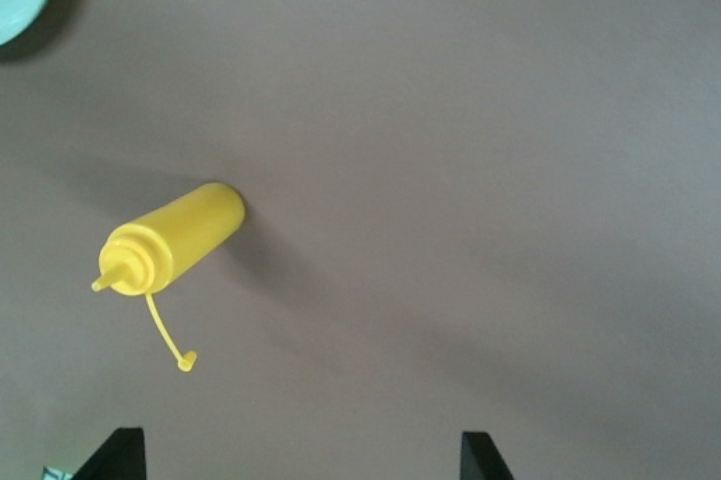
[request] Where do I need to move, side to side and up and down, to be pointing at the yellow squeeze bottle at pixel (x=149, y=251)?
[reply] 10.8 cm to the left and 3.7 cm up
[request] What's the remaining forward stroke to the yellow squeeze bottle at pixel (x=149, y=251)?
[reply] 17.7 cm
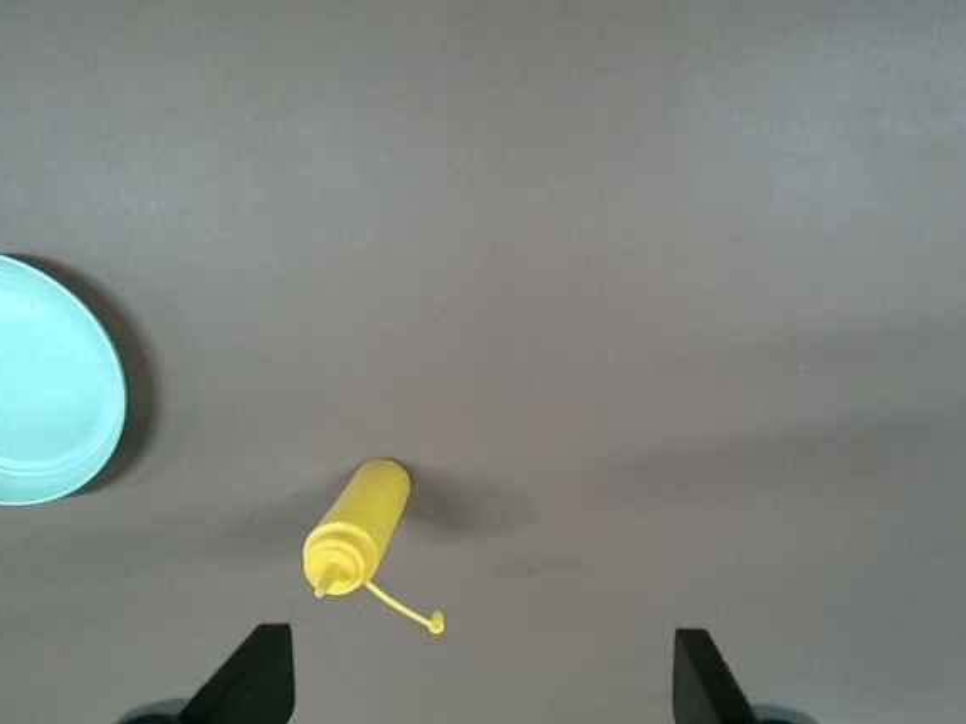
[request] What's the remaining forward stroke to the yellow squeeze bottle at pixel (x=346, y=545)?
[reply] 23.6 cm
